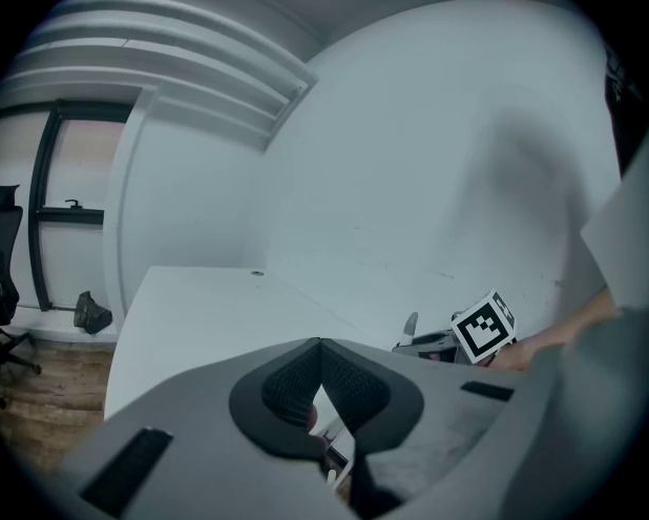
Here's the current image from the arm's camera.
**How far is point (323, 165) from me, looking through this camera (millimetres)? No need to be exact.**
639 mm

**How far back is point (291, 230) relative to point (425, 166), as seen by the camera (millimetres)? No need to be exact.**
406 mm

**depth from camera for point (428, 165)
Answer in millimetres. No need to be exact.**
358 mm

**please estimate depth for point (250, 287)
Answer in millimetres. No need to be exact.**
628 mm

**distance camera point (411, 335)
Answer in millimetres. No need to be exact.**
246 mm

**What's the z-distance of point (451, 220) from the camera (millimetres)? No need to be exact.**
327 mm

